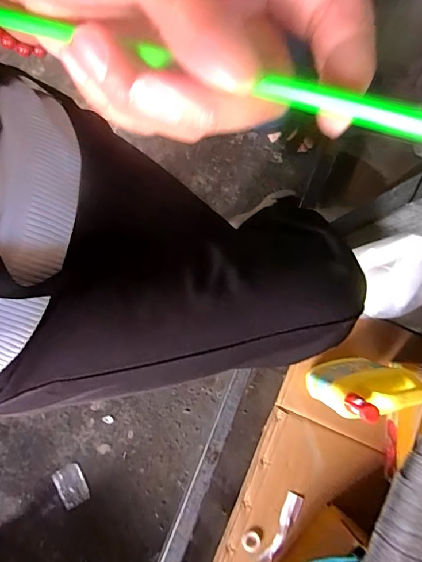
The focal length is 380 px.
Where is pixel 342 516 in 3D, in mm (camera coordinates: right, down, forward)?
(257, 461, 800)

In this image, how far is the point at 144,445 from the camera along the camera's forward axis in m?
0.952

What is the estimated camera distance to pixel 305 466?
33.33 inches

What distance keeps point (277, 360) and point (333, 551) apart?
498 millimetres

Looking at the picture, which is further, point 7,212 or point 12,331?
point 12,331

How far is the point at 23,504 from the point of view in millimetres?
923

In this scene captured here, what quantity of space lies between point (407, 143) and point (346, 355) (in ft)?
1.648

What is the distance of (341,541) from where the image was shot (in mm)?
722

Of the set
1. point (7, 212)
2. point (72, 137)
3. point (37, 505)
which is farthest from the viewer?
point (37, 505)

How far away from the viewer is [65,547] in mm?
923

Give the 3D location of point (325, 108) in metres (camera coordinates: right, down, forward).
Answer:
(0.031, -0.048, 0.104)

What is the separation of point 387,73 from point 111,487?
1196 millimetres

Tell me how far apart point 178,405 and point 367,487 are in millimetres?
444

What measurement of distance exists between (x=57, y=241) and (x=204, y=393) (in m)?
0.730

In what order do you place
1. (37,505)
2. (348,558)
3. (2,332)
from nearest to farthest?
(2,332)
(348,558)
(37,505)

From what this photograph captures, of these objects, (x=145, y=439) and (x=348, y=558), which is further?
(x=145, y=439)

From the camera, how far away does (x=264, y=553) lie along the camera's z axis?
82.0 cm

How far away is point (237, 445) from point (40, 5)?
0.970 metres

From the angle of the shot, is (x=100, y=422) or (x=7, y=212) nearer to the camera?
(x=7, y=212)

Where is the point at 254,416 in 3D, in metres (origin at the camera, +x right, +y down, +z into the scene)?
(0.106, 0.332, 0.978)

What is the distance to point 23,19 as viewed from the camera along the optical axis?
13.7 cm

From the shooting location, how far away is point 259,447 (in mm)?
853

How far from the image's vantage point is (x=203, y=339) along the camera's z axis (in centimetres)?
36.3
